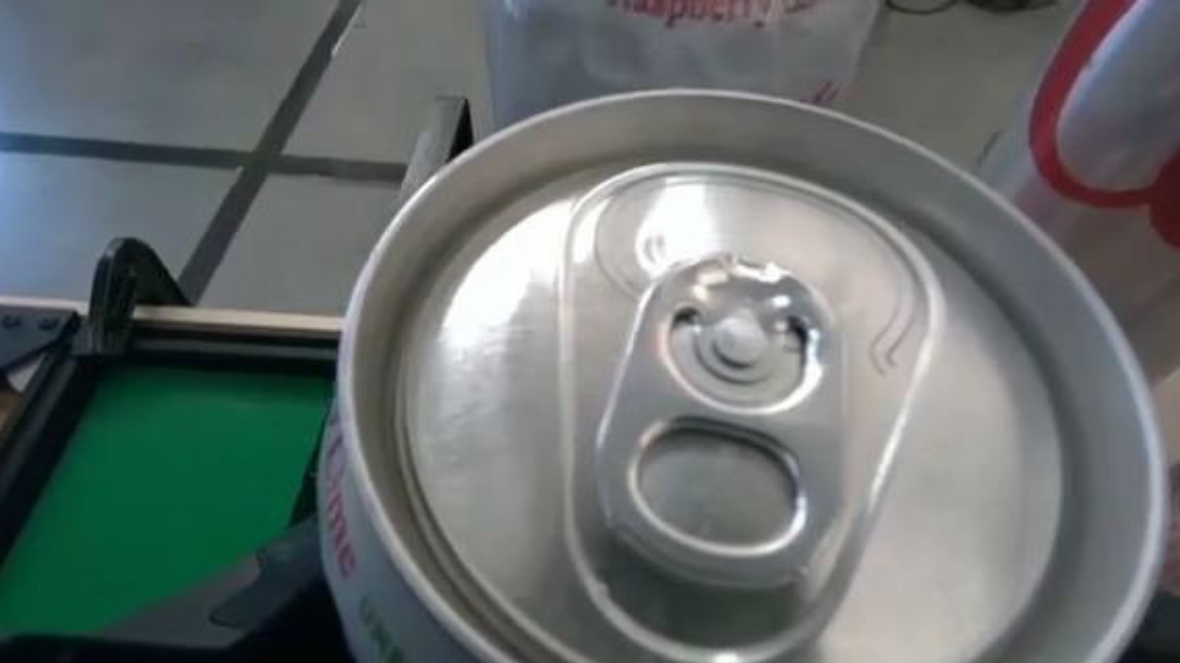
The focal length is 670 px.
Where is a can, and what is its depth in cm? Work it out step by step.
Position in the image: (744, 386)
Edge pixels: (332, 417), (1154, 417)
Size in the image = 1154 − 332 = 822 px
Physical size ≈ 8.4 cm
Distance = focal length × physical size ÷ size in the image = 670 × 8.4 ÷ 822 = 6.8 cm
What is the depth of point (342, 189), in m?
1.777
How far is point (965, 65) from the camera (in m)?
2.131
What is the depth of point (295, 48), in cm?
214.3
